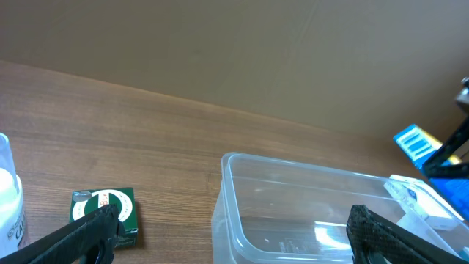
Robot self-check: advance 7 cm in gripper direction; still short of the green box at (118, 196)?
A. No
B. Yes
B.
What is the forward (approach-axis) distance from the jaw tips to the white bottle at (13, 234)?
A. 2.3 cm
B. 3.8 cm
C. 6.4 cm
B.
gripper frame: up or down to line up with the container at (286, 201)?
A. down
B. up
A.
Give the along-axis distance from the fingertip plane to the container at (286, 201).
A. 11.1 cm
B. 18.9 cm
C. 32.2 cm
B.
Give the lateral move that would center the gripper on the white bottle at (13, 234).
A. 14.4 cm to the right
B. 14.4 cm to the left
B.
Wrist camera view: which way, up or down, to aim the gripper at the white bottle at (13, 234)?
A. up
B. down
B.
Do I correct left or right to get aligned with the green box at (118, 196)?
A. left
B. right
A.
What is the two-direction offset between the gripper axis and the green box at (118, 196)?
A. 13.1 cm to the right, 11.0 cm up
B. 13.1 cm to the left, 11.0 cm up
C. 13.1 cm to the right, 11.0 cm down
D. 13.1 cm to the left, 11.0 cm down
D.
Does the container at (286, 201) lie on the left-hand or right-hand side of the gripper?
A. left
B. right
B.
